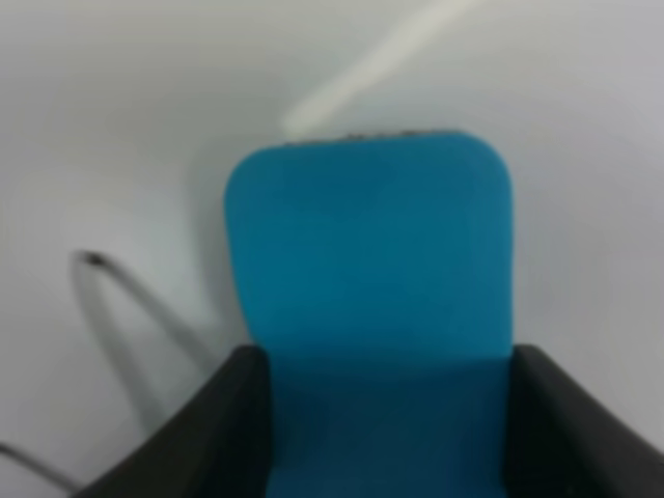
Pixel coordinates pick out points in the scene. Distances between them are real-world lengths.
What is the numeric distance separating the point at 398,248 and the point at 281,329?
0.027 m

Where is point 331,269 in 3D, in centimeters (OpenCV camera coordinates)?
(-0.1, 0.3, 11.7)

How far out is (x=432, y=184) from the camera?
4.53 inches

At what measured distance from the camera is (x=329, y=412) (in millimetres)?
121

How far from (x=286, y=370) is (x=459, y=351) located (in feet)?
0.107

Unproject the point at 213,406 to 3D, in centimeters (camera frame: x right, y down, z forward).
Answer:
(-1.9, 2.4, 9.7)

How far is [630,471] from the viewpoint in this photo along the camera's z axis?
0.078 meters

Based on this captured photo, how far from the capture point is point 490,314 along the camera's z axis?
117mm

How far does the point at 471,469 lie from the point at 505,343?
0.025 meters

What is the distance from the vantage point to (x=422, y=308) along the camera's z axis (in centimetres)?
11.7

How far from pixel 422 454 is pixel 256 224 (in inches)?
2.13

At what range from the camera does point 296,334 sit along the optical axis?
11.9 cm

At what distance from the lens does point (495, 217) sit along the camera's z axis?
4.53 inches

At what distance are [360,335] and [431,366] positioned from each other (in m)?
0.014

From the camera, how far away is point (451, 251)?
4.56 inches

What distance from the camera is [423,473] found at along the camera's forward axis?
12.1cm

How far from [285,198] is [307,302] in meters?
0.020

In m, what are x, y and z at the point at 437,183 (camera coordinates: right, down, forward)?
(0.018, -0.013, 0.115)
